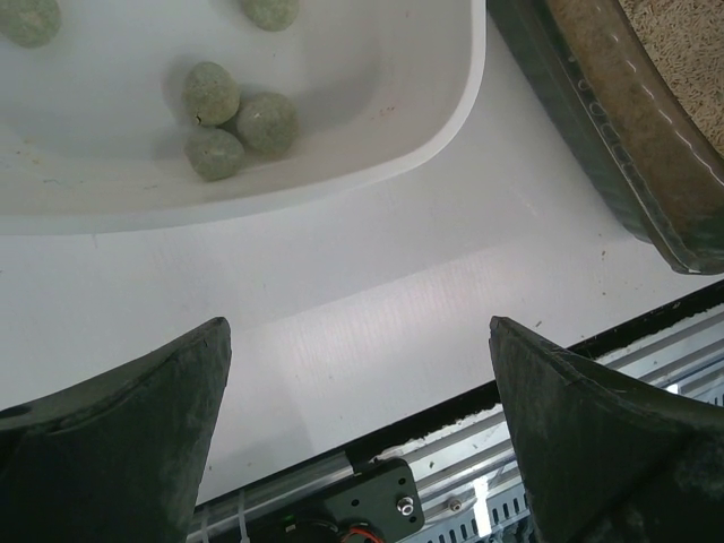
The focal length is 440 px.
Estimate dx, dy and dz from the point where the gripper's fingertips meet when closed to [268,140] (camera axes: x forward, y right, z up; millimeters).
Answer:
(105, -54, 95)

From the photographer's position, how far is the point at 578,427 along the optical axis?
8.8cm

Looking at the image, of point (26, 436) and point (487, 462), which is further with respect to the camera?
point (487, 462)

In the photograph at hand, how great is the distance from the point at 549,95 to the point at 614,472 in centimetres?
29.5

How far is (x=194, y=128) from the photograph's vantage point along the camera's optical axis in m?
0.256

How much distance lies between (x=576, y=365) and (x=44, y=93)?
281 millimetres

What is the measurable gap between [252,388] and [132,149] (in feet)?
0.555

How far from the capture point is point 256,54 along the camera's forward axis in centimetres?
25.8

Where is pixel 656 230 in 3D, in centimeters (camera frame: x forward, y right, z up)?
(29.9, 20.0, 2.9)

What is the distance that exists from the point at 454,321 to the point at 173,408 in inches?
10.34

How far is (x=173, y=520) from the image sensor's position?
0.340ft

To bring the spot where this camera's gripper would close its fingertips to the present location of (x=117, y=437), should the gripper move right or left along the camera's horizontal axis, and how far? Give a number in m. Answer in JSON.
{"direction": "left", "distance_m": 0.044}

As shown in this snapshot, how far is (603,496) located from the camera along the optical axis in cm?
7.9

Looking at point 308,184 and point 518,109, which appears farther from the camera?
point 518,109

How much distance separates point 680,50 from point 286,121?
30.6 cm

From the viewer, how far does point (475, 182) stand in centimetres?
32.0

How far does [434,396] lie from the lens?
0.350m

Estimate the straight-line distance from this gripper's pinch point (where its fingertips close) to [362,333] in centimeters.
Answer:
17.2

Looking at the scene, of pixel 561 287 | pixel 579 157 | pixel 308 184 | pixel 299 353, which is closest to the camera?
pixel 308 184

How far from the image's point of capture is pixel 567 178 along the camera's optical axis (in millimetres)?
343

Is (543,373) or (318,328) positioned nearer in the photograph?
(543,373)

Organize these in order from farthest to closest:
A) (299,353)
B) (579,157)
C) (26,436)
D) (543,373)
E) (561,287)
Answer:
1. (561,287)
2. (579,157)
3. (299,353)
4. (543,373)
5. (26,436)

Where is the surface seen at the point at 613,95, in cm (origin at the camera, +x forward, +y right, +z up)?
(25.5, 14.5, 10.3)

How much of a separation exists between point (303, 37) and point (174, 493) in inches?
9.87

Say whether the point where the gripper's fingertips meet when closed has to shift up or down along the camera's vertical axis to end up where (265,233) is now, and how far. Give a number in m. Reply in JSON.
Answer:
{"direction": "up", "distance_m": 0.044}

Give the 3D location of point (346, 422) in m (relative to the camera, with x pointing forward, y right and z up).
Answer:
(0.331, -0.014, -0.113)

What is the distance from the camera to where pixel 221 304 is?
285mm
